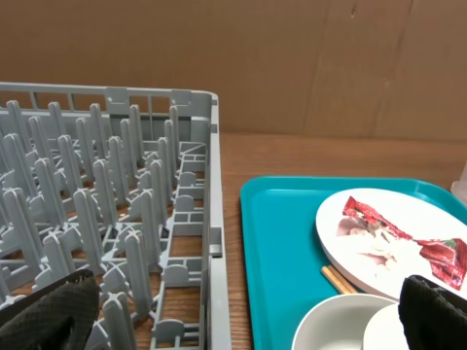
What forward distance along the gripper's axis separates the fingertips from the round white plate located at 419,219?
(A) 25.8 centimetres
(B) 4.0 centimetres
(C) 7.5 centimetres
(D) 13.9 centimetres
(A) 25.8 centimetres

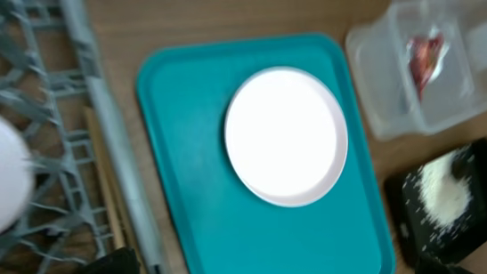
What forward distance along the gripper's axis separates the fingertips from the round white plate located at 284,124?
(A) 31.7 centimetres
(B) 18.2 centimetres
(A) 31.7 centimetres

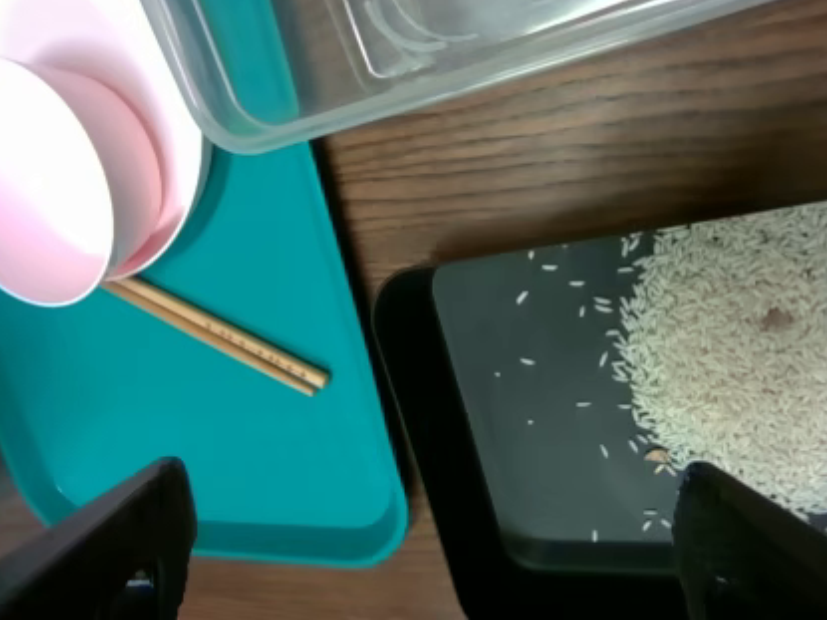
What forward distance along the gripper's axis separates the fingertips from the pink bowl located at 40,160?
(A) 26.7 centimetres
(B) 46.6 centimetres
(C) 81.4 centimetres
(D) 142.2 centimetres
(A) 26.7 centimetres

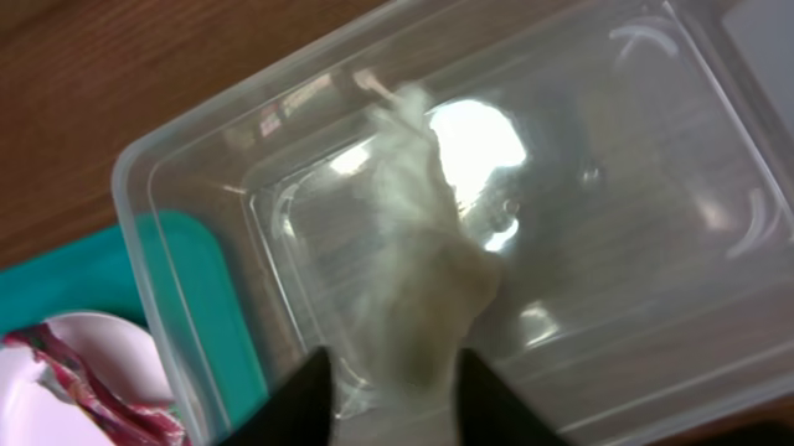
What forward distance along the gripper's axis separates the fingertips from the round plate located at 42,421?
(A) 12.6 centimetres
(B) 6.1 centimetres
(A) 12.6 centimetres

